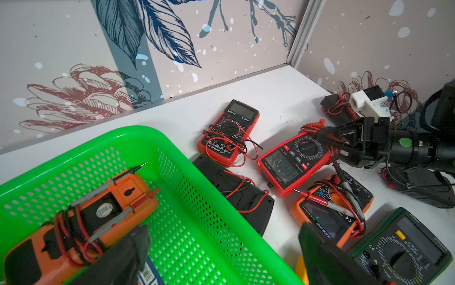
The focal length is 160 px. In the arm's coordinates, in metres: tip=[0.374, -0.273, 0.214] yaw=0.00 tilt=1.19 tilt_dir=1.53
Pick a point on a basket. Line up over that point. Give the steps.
Basket: pixel (207, 247)
Where the gripper would land: (212, 265)
Gap right in the picture ≈ -0.008 m
Gap up in the picture ≈ 0.021 m
Picture right, in the arm's axes = (cos(yaw), sin(yaw)) = (cos(0.00), sin(0.00)) = (1.000, 0.000)
Picture up, in the arm's axes = (-sin(yaw), cos(yaw)) = (0.000, 1.000)
Move = gap right × picture right + gap up × picture up = -0.008 × (1.000, 0.000) + 0.021 × (0.000, 1.000) = (-0.008, 0.021) m
Goal = tip + move = (0.374, -0.273) + (-0.008, 0.021) = (0.366, -0.252) m
Distance to move = √((-0.008)² + 0.021²) = 0.022 m
Lined up already (within 0.02 m)? 0.022 ≥ 0.02, so no
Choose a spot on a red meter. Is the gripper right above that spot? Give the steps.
Red meter: pixel (233, 126)
Where the gripper would land: (212, 265)
Gap right in the picture ≈ 0.037 m
Gap up in the picture ≈ 0.245 m
Picture right, in the arm's axes = (cos(yaw), sin(yaw)) = (cos(0.00), sin(0.00)) = (1.000, 0.000)
Picture up, in the arm's axes = (-sin(yaw), cos(yaw)) = (0.000, 1.000)
Move = gap right × picture right + gap up × picture up = 0.037 × (1.000, 0.000) + 0.245 × (0.000, 1.000) = (0.037, 0.245) m
Goal = tip + move = (0.374, -0.273) + (0.037, 0.245) = (0.411, -0.028) m
Distance to move = √(0.037² + 0.245²) = 0.248 m
Lined up (within 0.02 m)? 0.248 ≥ 0.02, so no
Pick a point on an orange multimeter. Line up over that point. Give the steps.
Orange multimeter: pixel (337, 225)
Where the gripper would land: (212, 265)
Gap right in the picture ≈ 0.199 m
Gap up in the picture ≈ 0.046 m
Picture right, in the arm's axes = (cos(yaw), sin(yaw)) = (cos(0.00), sin(0.00)) = (1.000, 0.000)
Picture up, in the arm's axes = (-sin(yaw), cos(yaw)) = (0.000, 1.000)
Move = gap right × picture right + gap up × picture up = 0.199 × (1.000, 0.000) + 0.046 × (0.000, 1.000) = (0.199, 0.046) m
Goal = tip + move = (0.374, -0.273) + (0.199, 0.046) = (0.573, -0.227) m
Distance to move = √(0.199² + 0.046²) = 0.204 m
Lined up already (within 0.02 m)? 0.204 ≥ 0.02, so no
